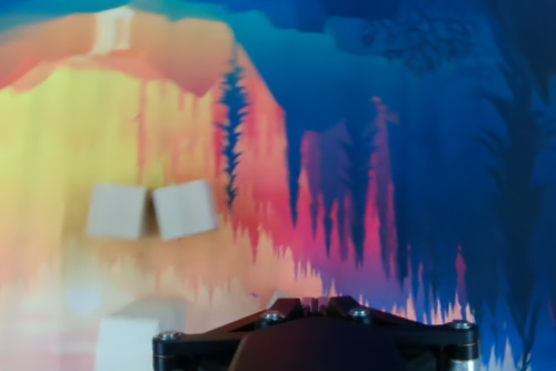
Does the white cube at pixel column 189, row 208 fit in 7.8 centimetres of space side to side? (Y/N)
Y
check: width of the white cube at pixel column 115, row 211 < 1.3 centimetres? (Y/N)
N
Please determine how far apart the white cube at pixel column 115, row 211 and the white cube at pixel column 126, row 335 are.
7.5 centimetres or so.
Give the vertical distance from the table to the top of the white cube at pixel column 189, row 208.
Its top is 2.9 centimetres up.
